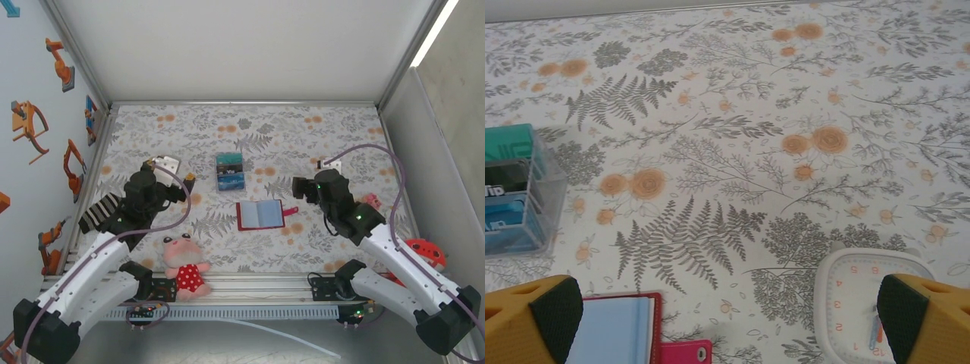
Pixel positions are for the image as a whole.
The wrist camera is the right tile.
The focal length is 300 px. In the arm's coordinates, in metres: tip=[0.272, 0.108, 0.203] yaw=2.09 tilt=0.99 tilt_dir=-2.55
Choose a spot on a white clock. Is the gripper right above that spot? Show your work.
White clock: at (868, 303)
Going straight down, the gripper lands at: (753, 331)
Gap right in the image ≈ 0.091 m
Gap up in the image ≈ 0.016 m
Image right, in the arm's axes = (cos(yaw), sin(yaw)) = (cos(2.09), sin(2.09)) = (-0.496, 0.868)
Image up, in the arm's axes = (-sin(yaw), cos(yaw)) = (-0.868, -0.496)
Move = gap right × image right + gap up × image up = 0.091 × (-0.496, 0.868) + 0.016 × (-0.868, -0.496) = (-0.059, 0.071) m
Goal = tip + move = (0.272, 0.108) + (-0.059, 0.071) = (0.213, 0.179) m
Length of the move = √((-0.059)² + 0.071²) = 0.092 m
Lined up (within 0.02 m)? 0.092 ≥ 0.02, so no
